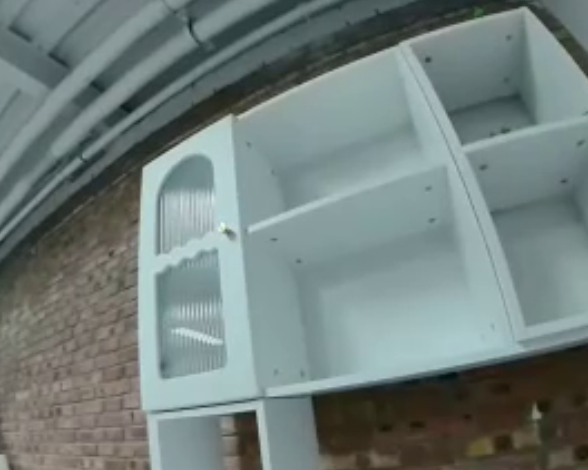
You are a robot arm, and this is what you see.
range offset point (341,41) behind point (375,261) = 46.0 centimeters
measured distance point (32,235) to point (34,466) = 144.8 centimeters
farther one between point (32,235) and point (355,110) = point (32,235)
